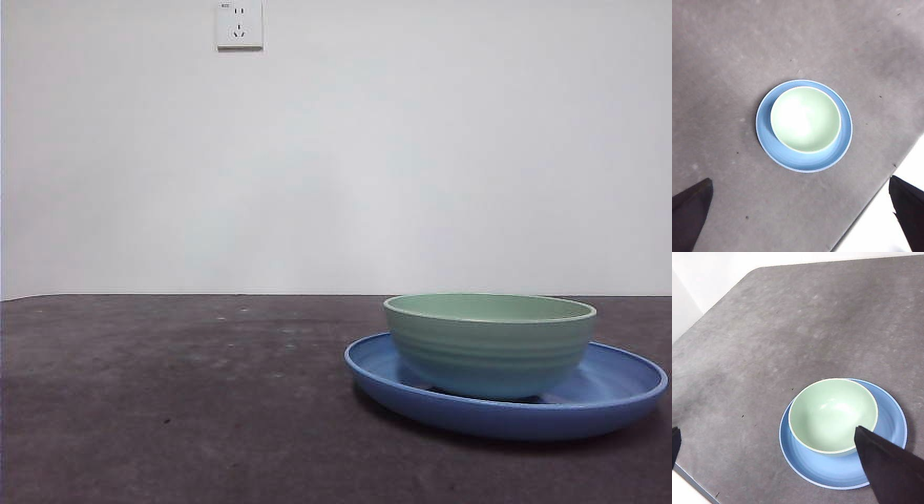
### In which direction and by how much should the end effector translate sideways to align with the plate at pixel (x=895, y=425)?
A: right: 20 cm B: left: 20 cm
A

